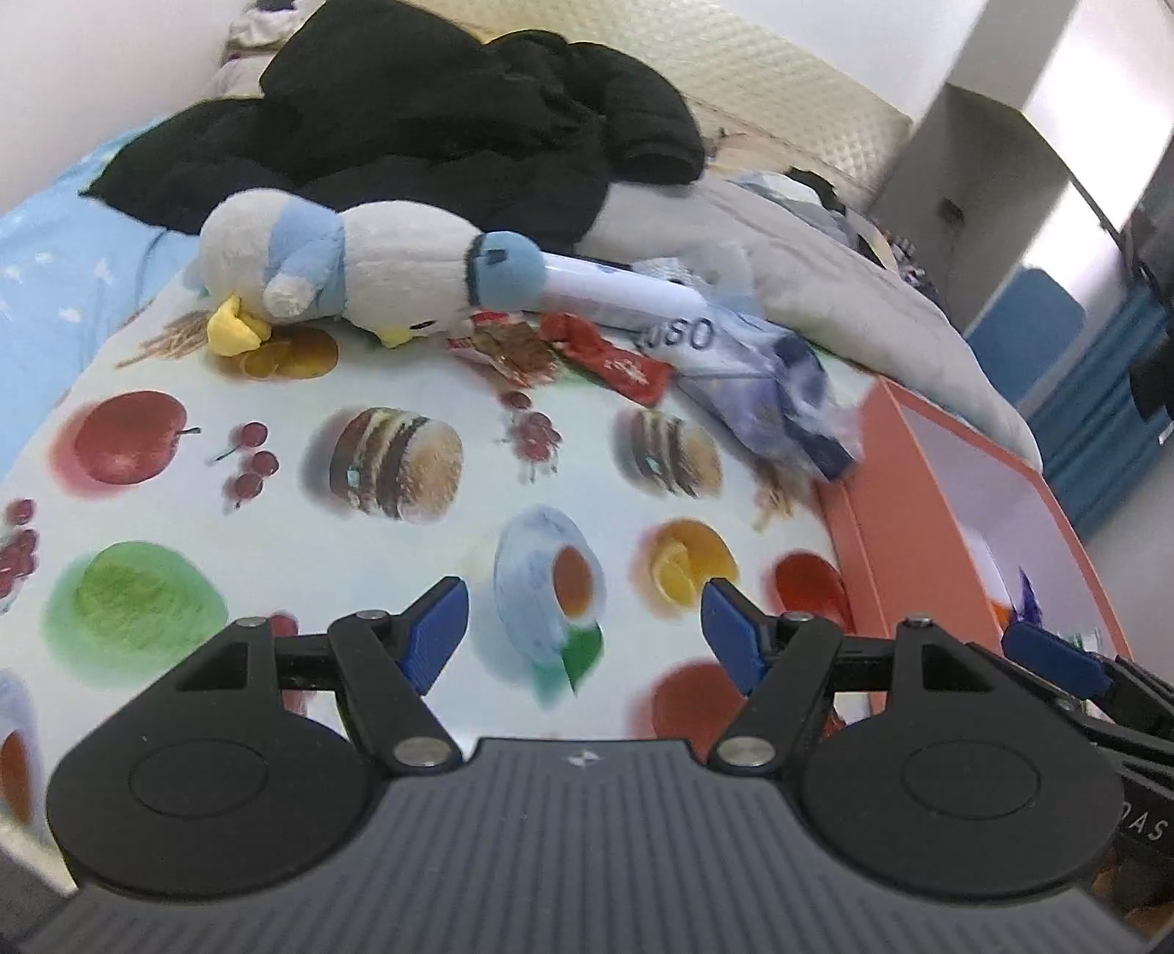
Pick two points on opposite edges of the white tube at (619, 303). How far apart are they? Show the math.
Actual span ≈ 5.7 cm
Opposite edges: (613, 327), (628, 271)
Span in the image = √((628 − 613)² + (327 − 271)²) = 58 px
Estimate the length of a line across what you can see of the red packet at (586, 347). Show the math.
Actual span ≈ 12.7 cm
Opposite edges: (540, 322), (664, 390)
Span in the image = √((664 − 540)² + (390 − 322)²) = 141 px
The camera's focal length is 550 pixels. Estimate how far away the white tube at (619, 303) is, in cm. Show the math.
Distance from the camera = focal length × actual span / span in the image = 550 × 5.7 / 58 = 54.1 cm
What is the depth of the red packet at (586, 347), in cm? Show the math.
Distance from the camera = focal length × actual span / span in the image = 550 × 12.7 / 141 = 49.5 cm
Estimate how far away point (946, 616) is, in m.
0.29
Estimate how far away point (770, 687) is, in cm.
7.5
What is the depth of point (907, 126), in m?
1.50
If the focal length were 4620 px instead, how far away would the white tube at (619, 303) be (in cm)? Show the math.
Distance from the camera = focal length × actual span / span in the image = 4620 × 5.7 / 58 = 454.0 cm
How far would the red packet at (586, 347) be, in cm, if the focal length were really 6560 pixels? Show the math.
Distance from the camera = focal length × actual span / span in the image = 6560 × 12.7 / 141 = 590.9 cm
